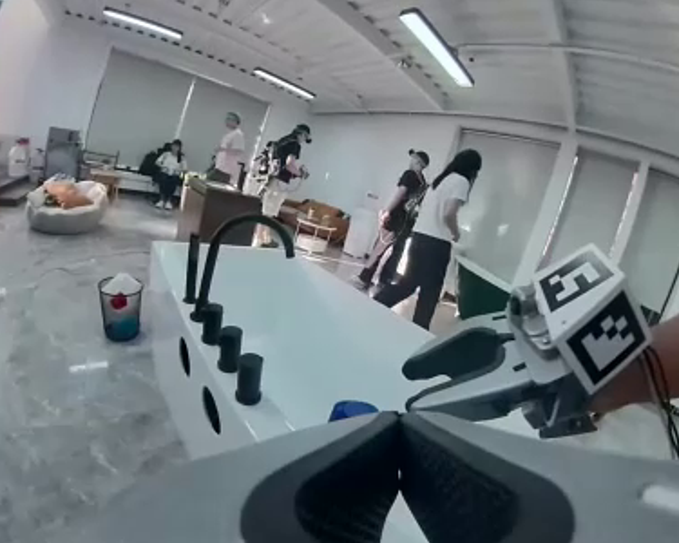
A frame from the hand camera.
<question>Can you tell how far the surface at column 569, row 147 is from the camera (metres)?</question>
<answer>2.57 metres.</answer>
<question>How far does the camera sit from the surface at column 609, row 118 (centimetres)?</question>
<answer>202 centimetres.</answer>
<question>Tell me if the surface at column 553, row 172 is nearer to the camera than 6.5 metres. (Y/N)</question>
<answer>Y.</answer>
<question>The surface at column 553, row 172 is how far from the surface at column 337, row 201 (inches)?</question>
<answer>145 inches.</answer>
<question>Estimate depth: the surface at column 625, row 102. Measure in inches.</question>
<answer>64 inches.</answer>
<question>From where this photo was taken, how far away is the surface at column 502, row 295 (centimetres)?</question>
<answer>256 centimetres.</answer>
